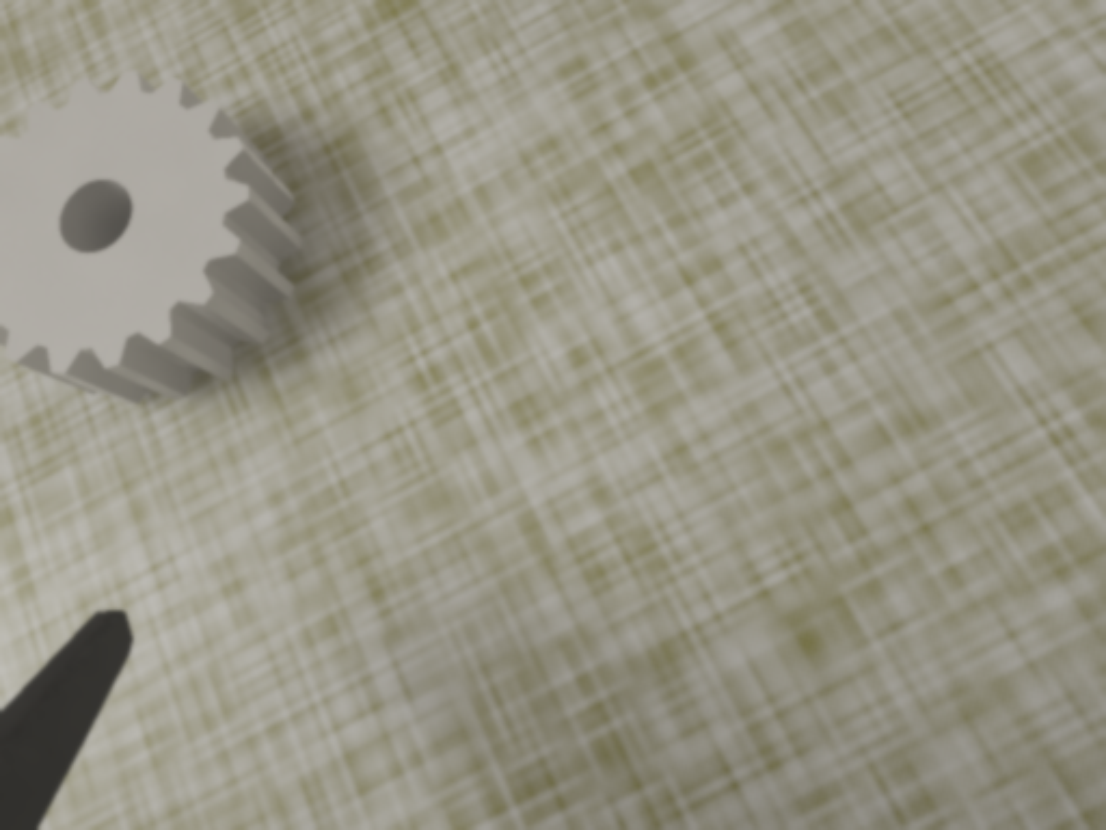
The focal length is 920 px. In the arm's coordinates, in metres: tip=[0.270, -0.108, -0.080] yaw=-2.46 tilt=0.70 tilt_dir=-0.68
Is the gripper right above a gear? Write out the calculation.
Gear: at (163, 253)
Going straight down, the gripper lands at: (659, 610)
Offset right in the picture ≈ -0.059 m
Offset up in the picture ≈ 0.046 m
Picture right, in the arm's axes = (cos(yaw), sin(yaw)) = (cos(-2.46), sin(-2.46)) = (-0.777, -0.630)
Picture up, in the arm's axes = (-sin(yaw), cos(yaw)) = (0.630, -0.777)
Move = offset right × picture right + offset up × picture up = -0.059 × (-0.777, -0.630) + 0.046 × (0.630, -0.777) = (0.075, 0.001) m
Goal = tip + move = (0.270, -0.108) + (0.075, 0.001) = (0.345, -0.107) m
Distance to move = √(0.075² + 0.001²) = 0.075 m
Lined up (within 0.02 m)? 0.075 ≥ 0.02, so no
